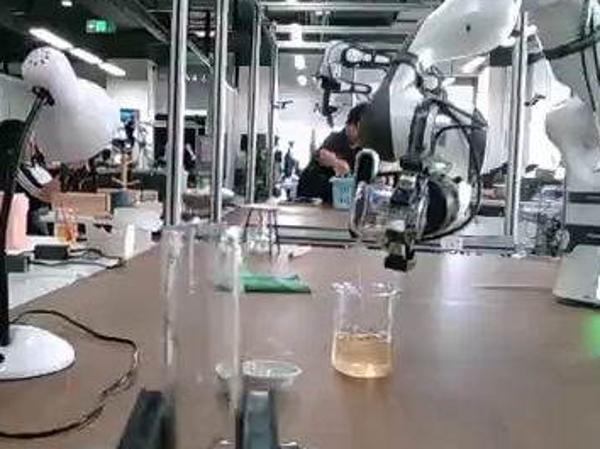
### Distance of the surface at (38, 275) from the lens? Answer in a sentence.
The picture puts the surface at (38, 275) at a depth of 52.2 inches.

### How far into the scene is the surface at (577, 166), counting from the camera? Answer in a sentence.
The surface at (577, 166) has a depth from the camera of 50.4 inches.

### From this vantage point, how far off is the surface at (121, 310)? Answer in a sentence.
Judging by eye, the surface at (121, 310) is 40.0 inches from the camera.

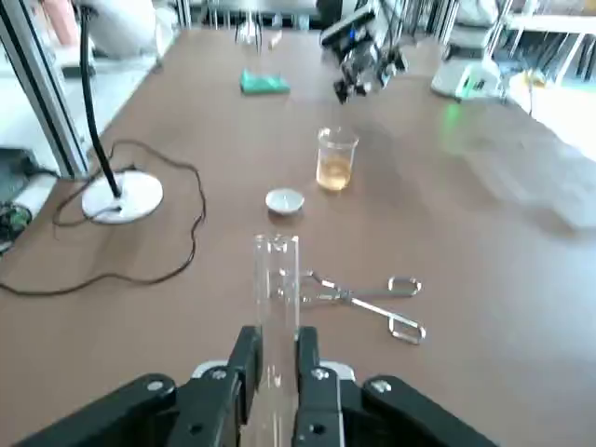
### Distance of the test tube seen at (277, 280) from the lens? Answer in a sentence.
The picture puts the test tube seen at (277, 280) at a depth of 5.5 inches.

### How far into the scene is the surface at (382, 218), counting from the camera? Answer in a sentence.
The surface at (382, 218) has a depth from the camera of 26.3 inches.

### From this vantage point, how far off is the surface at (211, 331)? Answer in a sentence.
Judging by eye, the surface at (211, 331) is 18.6 inches from the camera.

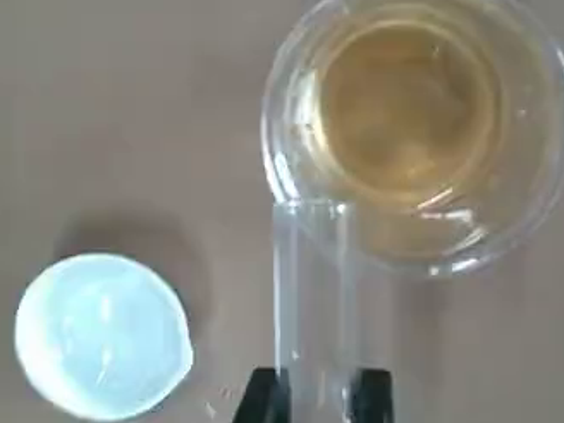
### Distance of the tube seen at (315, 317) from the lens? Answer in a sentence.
The picture puts the tube seen at (315, 317) at a depth of 7.3 inches.

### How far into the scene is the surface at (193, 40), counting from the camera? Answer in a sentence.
The surface at (193, 40) has a depth from the camera of 10.3 inches.

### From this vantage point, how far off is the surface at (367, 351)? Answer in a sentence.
Judging by eye, the surface at (367, 351) is 11.0 inches from the camera.

